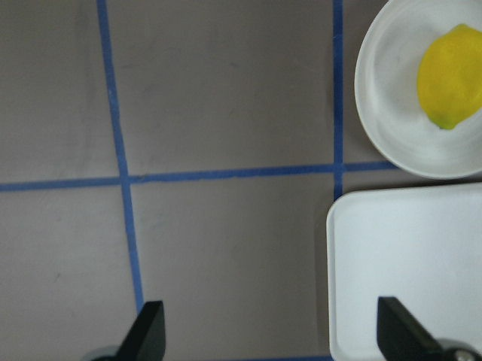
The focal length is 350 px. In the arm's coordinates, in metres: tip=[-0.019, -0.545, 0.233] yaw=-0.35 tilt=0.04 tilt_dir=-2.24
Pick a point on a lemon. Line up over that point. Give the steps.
Lemon: pixel (449, 82)
Spot straight below the gripper: (256, 199)
Offset right in the picture ≈ 0.169 m
Offset up in the picture ≈ 0.116 m
Picture right, in the arm's axes = (cos(yaw), sin(yaw)) = (cos(-0.35), sin(-0.35)) = (0.939, -0.343)
Picture up, in the arm's axes = (-sin(yaw), cos(yaw)) = (0.343, 0.939)
Move = offset right × picture right + offset up × picture up = 0.169 × (0.939, -0.343) + 0.116 × (0.343, 0.939) = (0.198, 0.051) m
Target = tip + move = (-0.019, -0.545) + (0.198, 0.051) = (0.179, -0.494) m
Distance to move = √(0.198² + 0.051²) = 0.204 m
Lined up before the move (within 0.02 m)? 0.204 ≥ 0.02, so no
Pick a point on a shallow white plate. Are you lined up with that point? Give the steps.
Shallow white plate: pixel (407, 25)
Spot straight below the gripper: (256, 199)
Offset right in the picture ≈ 0.153 m
Offset up in the picture ≈ 0.177 m
Picture right, in the arm's axes = (cos(yaw), sin(yaw)) = (cos(-0.35), sin(-0.35)) = (0.939, -0.343)
Picture up, in the arm's axes = (-sin(yaw), cos(yaw)) = (0.343, 0.939)
Move = offset right × picture right + offset up × picture up = 0.153 × (0.939, -0.343) + 0.177 × (0.343, 0.939) = (0.204, 0.114) m
Target = tip + move = (-0.019, -0.545) + (0.204, 0.114) = (0.185, -0.431) m
Distance to move = √(0.204² + 0.114²) = 0.234 m
Lined up (within 0.02 m)? 0.234 ≥ 0.02, so no
